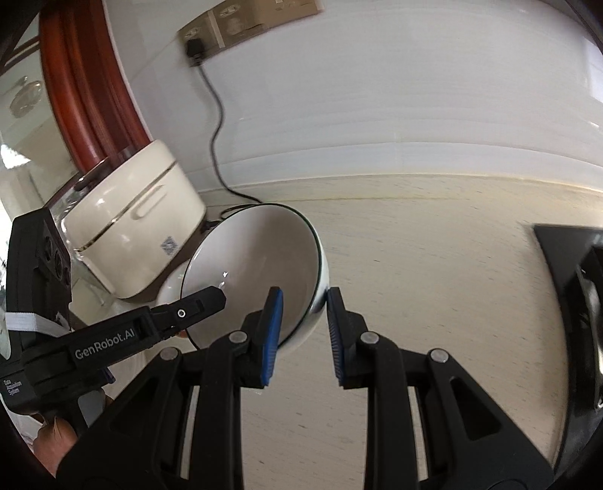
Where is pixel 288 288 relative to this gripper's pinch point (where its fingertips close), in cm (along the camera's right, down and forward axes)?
(-1.2, -0.3, 2.0)

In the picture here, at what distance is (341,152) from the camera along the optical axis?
0.36m

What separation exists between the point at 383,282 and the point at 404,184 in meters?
0.18

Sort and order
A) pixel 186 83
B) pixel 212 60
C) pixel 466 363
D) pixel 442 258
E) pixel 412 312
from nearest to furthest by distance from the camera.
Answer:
pixel 466 363 → pixel 412 312 → pixel 442 258 → pixel 212 60 → pixel 186 83

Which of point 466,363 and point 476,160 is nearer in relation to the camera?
point 466,363

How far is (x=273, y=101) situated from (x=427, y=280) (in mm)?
343

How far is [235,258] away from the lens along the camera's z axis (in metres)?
0.17

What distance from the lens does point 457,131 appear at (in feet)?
0.87

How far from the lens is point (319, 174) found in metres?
0.40

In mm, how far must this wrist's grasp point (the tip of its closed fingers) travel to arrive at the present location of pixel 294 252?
36

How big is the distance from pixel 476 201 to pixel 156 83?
0.67 metres

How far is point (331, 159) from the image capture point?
376 millimetres

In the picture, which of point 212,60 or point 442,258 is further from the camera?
point 212,60

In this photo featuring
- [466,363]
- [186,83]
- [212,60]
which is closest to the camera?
[466,363]

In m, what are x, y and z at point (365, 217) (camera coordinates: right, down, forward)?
(0.094, -0.032, 0.355)

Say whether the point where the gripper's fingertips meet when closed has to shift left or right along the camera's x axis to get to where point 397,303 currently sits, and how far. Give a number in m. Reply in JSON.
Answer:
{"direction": "right", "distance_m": 0.100}

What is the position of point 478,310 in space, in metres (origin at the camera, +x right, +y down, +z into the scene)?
(0.188, 0.078, 0.193)

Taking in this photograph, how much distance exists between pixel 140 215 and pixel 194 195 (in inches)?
6.00

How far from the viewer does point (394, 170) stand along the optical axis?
1.150 feet

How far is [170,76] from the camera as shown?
32.7 centimetres

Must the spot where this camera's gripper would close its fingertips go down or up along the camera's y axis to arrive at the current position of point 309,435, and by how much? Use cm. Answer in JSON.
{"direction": "down", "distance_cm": 14.3}

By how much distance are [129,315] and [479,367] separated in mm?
273

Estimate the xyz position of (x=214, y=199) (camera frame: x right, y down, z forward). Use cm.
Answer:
(-21.6, -9.0, 52.2)

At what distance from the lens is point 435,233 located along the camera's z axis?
288 mm

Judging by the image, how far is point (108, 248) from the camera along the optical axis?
0.25 m

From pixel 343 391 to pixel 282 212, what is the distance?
171mm

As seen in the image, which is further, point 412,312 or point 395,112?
point 395,112
